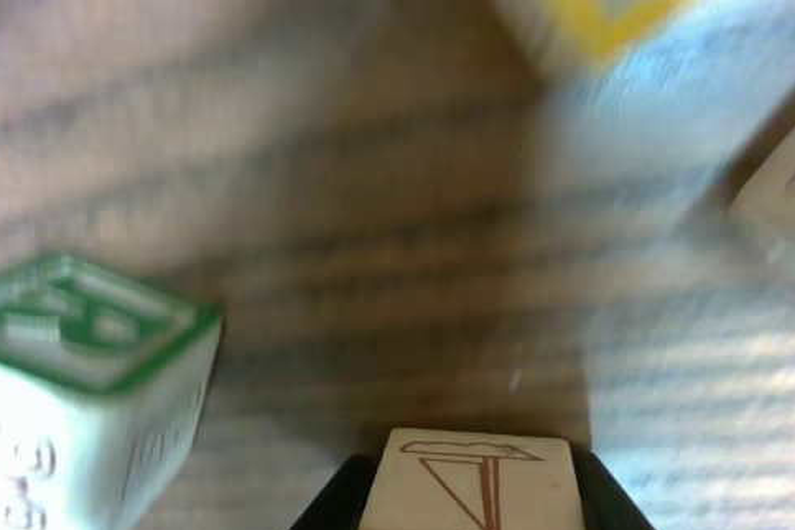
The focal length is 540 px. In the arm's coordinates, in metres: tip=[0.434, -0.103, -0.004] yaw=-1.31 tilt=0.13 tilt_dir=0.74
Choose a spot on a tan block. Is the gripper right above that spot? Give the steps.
Tan block: pixel (473, 519)
Spot straight below the gripper: (453, 474)
Gap right in the picture ~ 0.005 m
Gap up in the picture ~ 0.009 m (measured in the arm's xy plane; from this camera angle, the point appears below the landing spot)
Picture right, in the arm's axes = (cos(yaw), sin(yaw)) = (cos(-1.31), sin(-1.31)) = (0.258, -0.966)
Picture up, in the arm's axes = (-sin(yaw), cos(yaw)) = (0.966, 0.258)
Move = gap right * picture right + gap up * picture up = 0.005 * (0.258, -0.966) + 0.009 * (0.966, 0.258) = (0.010, -0.003) m
New position = tip + move = (0.434, -0.103) + (0.010, -0.003) = (0.444, -0.106) m
Length of the move = sqrt(0.010**2 + (-0.003)**2) = 0.010 m
Lined up (within 0.02 m)? 0.010 < 0.02, so yes
